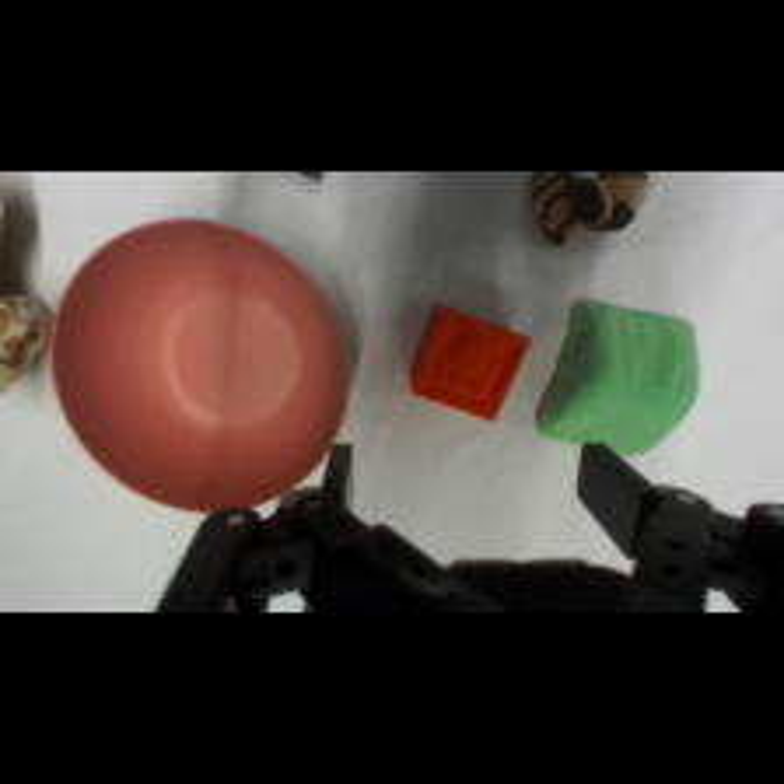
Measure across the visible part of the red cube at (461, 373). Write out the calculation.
True size ≈ 5.7 cm
Edges: (448, 407), (483, 320)
Size in pixels = √((483 - 448)² + (407 - 320)²) = 94 px
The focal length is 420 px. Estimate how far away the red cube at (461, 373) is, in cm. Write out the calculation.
Depth = focal length × true size / size in pixels = 420 × 5.7 / 94 = 25.5 cm
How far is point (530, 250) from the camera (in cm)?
28.5
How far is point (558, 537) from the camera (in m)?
0.34
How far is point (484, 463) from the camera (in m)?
0.32
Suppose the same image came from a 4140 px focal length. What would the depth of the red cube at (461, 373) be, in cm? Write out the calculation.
Depth = focal length × true size / size in pixels = 4140 × 5.7 / 94 = 251.0 cm
